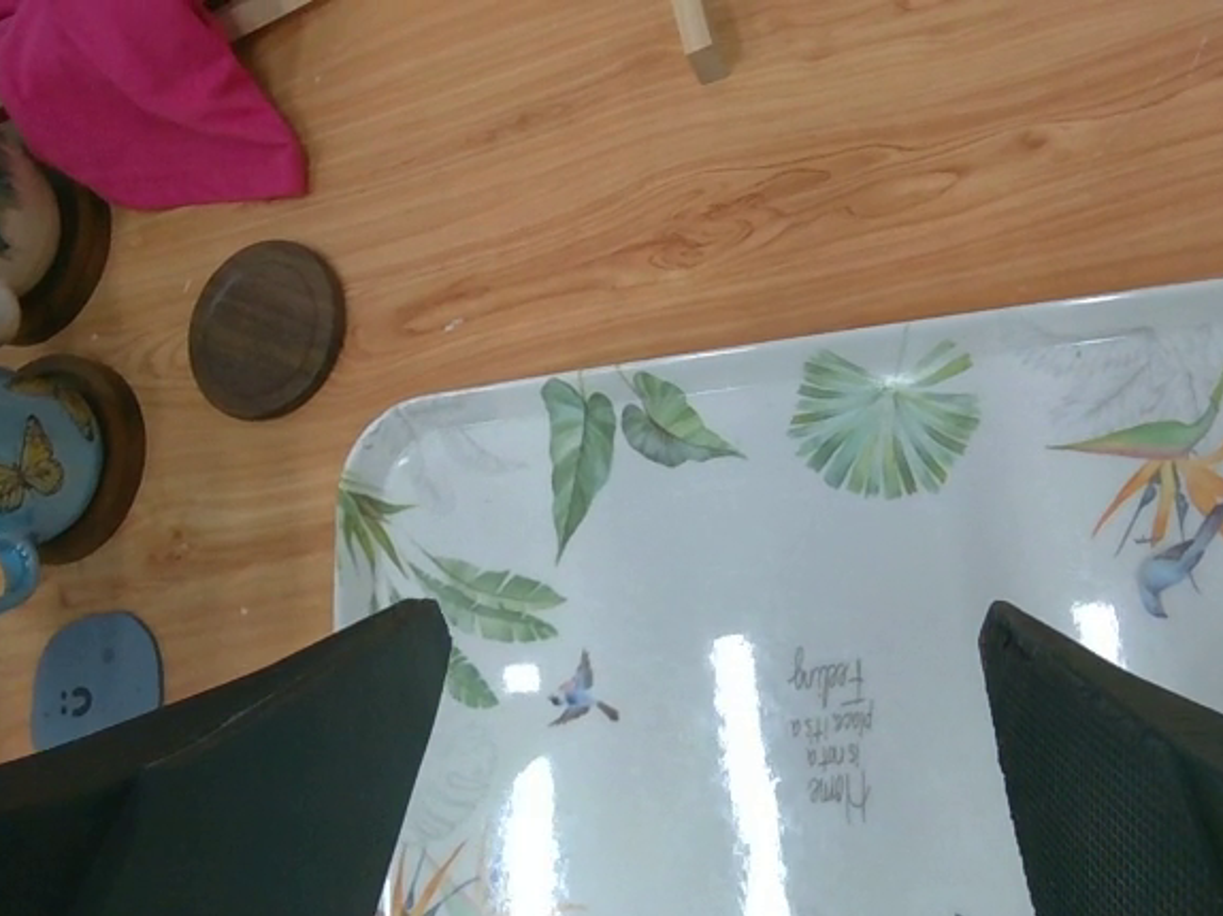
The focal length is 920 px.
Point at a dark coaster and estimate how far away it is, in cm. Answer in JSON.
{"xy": [267, 320], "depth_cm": 44.2}
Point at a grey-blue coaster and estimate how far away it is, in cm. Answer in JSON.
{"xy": [99, 680], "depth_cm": 45.0}
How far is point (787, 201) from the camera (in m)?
0.378
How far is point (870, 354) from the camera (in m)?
0.348
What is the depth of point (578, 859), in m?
0.361
